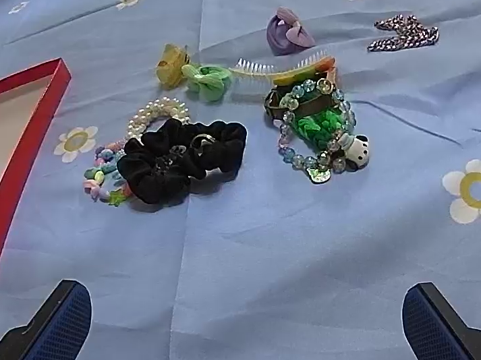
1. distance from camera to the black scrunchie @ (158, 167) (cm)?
28.1 cm.
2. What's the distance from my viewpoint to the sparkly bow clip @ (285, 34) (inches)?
14.7 in.
